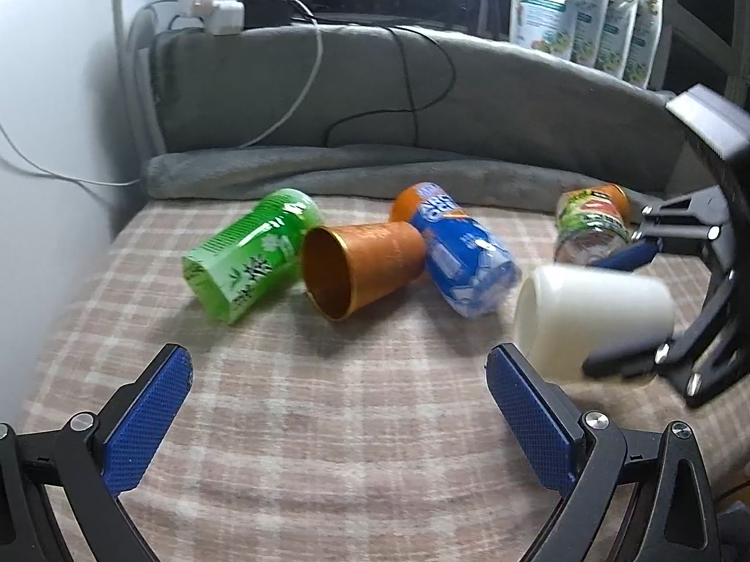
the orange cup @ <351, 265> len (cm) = 9.9
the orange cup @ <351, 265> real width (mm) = 58
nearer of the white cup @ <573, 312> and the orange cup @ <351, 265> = white cup
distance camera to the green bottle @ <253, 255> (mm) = 250
